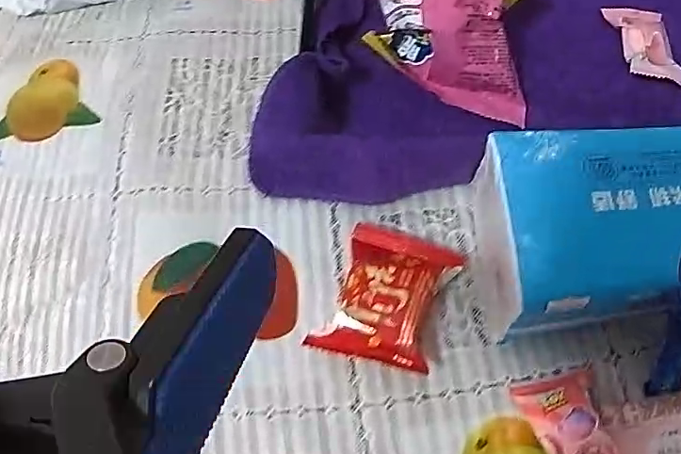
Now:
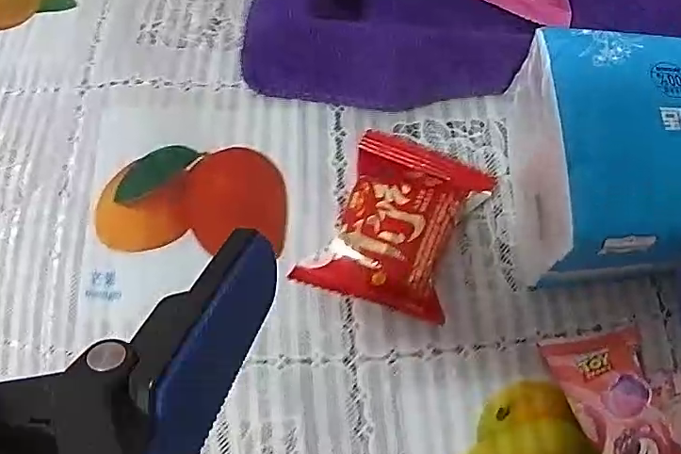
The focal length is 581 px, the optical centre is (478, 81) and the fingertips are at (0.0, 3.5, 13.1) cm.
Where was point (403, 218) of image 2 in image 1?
[390, 292]
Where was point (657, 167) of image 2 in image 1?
[589, 242]
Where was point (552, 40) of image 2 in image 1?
[501, 143]
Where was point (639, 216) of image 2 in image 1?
[574, 282]
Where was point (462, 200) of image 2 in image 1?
[437, 275]
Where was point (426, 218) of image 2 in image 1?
[409, 291]
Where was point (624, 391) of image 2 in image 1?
[575, 420]
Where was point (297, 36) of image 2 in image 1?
[294, 145]
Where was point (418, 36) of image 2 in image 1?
[395, 139]
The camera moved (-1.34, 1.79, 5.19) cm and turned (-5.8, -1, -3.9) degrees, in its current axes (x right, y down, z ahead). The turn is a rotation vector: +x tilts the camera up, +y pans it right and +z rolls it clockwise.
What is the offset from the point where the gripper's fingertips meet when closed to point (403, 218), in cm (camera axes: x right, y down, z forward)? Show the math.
In image 1: (390, 292)
Lens distortion: too large to triangulate
Depth ≈ 19.8 cm
Right of the camera = (x - centre x) * depth / focal length = (403 - 478) * 19.8 / 581 = -2.6 cm
Down from the camera = (y - centre y) * depth / focal length = (218 - 81) * 19.8 / 581 = 4.7 cm
From the fingertips = (right, down, depth) - fingertips = (-2.6, 4.7, 19.8) - (0.0, 3.5, 13.1) = (-2.6, 1.2, 6.7) cm
Between the fingers? no
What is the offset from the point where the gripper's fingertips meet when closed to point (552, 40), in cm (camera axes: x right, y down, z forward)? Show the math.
In image 1: (501, 143)
Lens distortion: small
With the camera's turn undone = (501, 143) rotated by (5.8, 1, 3.9) degrees = (509, 86)
Shift in y = 86 - 40 = 46 px
Pixels from centre = 86 - 81 = 5 px
Depth = (focal length * move down - pixels from centre * move ahead) / shift = (581 * 1.79 - 5 * 5.19) / 46 = (1039.99 - 25.95) / 46 = 1014.04 / 46 = 22.0 cm
Right of the camera = (x - centre x) * depth / focal length = (552 - 478) * 22.0 / 581 = 2.8 cm
Down from the camera = (y - centre y) * depth / focal length = (40 - 81) * 22.0 / 581 = -1.6 cm
From the fingertips = (right, down, depth) - fingertips = (2.8, -1.6, 22.0) - (0.0, 3.5, 13.1) = (2.8, -5.1, 8.9) cm
Between the fingers? no
